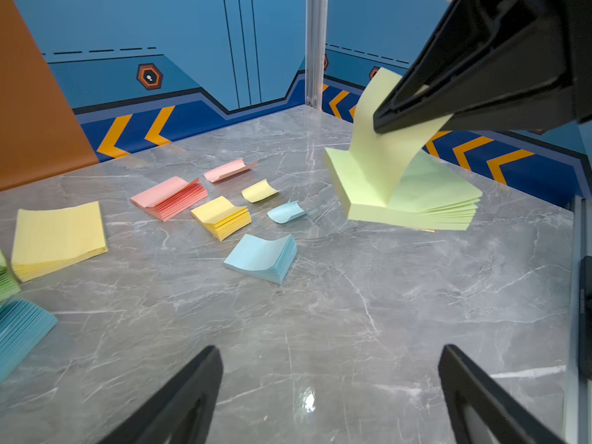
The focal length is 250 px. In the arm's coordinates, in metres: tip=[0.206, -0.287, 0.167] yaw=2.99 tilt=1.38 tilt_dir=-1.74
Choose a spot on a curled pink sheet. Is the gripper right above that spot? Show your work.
Curled pink sheet: at (235, 167)
Spot straight below the gripper: below the picture
Offset right in the picture ~ -0.169 m
Offset up in the picture ~ 0.377 m
Picture right, in the arm's axes = (cos(yaw), sin(yaw)) = (cos(2.99), sin(2.99)) = (-0.989, 0.151)
Picture up, in the arm's axes = (-sin(yaw), cos(yaw)) = (-0.151, -0.989)
Move = offset right * picture right + offset up * picture up = -0.169 * (-0.989, 0.151) + 0.377 * (-0.151, -0.989) = (0.110, -0.398) m
Target = tip + move = (0.206, -0.287) + (0.110, -0.398) = (0.316, -0.685) m
Distance to move = sqrt(0.110**2 + (-0.398)**2) = 0.413 m
Lined up (within 0.02 m)? 0.413 >= 0.02, so no
